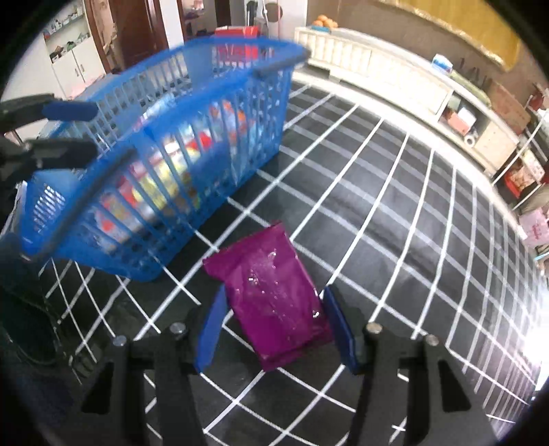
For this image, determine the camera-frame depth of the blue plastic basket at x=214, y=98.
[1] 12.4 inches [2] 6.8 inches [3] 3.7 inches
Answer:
3
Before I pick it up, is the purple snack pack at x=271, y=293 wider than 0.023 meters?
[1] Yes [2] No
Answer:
1
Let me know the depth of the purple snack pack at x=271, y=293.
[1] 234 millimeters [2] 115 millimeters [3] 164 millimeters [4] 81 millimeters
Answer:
2
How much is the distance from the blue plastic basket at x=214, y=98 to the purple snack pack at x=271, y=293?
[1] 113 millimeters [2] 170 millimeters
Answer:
1
